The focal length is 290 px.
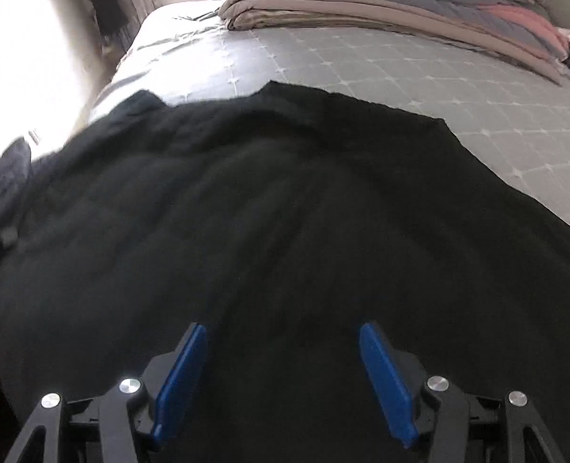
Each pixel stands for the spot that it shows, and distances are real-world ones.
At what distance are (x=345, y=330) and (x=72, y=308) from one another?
0.202 meters

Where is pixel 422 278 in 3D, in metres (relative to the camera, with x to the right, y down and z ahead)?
(0.094, 0.031, 0.183)

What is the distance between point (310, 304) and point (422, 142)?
0.678ft

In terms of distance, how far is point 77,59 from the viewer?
1243mm

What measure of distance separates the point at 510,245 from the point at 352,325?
164 millimetres

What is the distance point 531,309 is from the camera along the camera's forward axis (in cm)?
16.2

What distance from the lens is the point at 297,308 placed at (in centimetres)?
17.5

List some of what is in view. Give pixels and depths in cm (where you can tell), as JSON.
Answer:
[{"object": "large black garment", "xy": [283, 223]}, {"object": "grey quilted bedspread", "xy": [448, 95], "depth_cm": 36.7}]

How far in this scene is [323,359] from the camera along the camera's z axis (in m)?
0.159

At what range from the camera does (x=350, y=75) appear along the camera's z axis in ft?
1.357

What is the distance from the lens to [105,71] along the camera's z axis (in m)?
1.595

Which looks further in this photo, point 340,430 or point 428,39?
point 428,39

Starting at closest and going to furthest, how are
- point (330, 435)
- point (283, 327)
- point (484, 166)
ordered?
point (330, 435), point (283, 327), point (484, 166)

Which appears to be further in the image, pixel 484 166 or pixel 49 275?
pixel 484 166

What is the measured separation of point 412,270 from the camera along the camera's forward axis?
18.6cm

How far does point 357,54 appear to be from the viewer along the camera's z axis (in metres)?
0.461

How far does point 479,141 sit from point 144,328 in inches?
16.17

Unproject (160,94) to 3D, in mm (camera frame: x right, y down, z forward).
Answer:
(-220, -248, 448)
